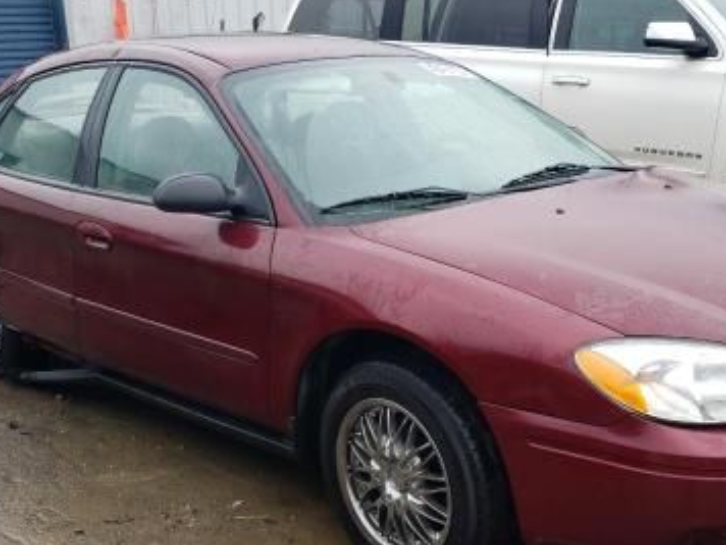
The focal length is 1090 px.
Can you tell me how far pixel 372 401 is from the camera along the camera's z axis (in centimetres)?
318

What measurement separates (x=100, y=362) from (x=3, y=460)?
0.54 meters

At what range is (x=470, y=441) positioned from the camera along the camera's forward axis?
2907 mm

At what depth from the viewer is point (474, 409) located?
2935 mm

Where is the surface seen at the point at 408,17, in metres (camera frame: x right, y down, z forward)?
(0.32, -1.72, 7.44)

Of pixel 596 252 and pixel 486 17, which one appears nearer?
pixel 596 252

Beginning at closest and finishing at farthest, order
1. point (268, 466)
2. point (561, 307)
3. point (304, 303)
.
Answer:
point (561, 307)
point (304, 303)
point (268, 466)

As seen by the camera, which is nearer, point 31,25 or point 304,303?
point 304,303

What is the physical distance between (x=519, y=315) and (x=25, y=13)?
1277 cm

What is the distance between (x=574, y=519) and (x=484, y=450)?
32 centimetres

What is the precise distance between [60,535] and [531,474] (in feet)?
5.74

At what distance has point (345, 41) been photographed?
448cm

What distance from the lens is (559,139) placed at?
4272mm

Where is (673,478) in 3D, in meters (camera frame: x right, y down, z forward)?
(0.74, 0.49, 2.54)

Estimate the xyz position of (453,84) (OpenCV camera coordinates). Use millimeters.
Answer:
(363, -744, 4342)

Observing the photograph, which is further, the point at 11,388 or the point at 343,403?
the point at 11,388

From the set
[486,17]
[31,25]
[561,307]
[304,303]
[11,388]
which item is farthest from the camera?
[31,25]

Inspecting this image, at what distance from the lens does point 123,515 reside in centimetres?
381

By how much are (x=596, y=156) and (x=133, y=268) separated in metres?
1.81

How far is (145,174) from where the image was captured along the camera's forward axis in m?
4.08

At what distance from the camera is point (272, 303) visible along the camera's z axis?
11.3ft

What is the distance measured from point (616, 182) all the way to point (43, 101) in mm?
2496

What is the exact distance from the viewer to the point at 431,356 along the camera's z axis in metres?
3.01
